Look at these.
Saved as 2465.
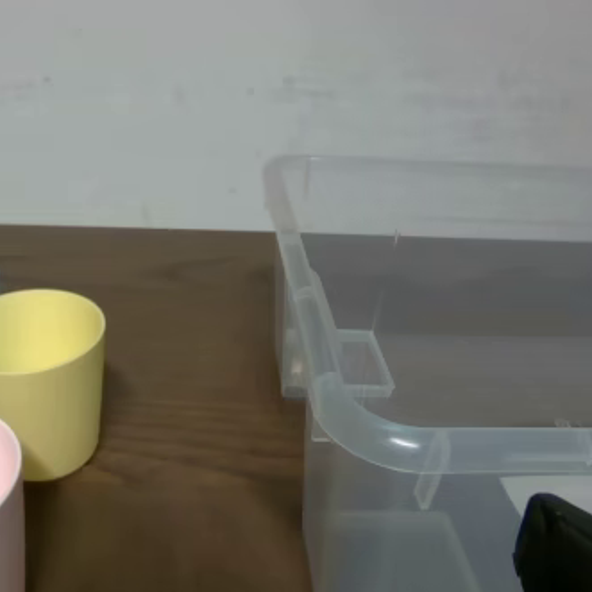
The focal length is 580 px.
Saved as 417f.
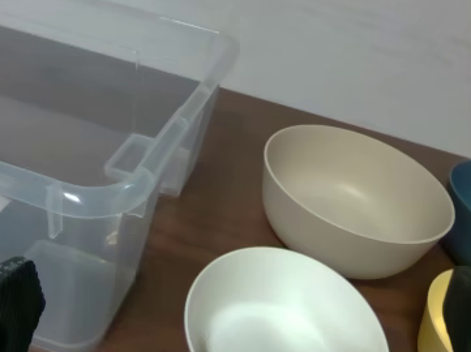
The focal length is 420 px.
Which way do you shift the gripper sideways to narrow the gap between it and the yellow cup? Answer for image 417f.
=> right
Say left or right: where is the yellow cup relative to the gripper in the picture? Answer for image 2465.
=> left
